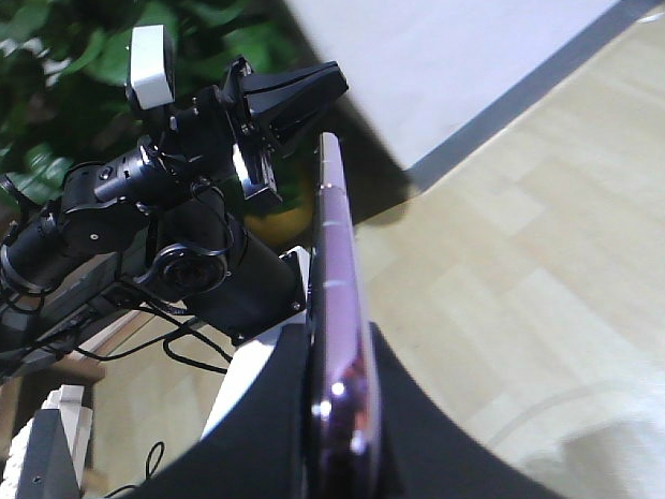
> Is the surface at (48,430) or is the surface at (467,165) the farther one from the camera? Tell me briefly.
Farther: the surface at (467,165)
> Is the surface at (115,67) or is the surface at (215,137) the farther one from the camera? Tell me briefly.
Farther: the surface at (115,67)
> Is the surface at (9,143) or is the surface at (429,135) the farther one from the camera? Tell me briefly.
Farther: the surface at (429,135)
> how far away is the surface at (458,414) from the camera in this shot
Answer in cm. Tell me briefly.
Roughly 120 cm.
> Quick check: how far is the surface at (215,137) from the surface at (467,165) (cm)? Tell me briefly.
They're about 132 cm apart.
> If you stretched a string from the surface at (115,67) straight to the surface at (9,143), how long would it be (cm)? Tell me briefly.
34 cm
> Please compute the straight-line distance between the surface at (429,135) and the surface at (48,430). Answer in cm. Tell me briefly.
119 cm or so.
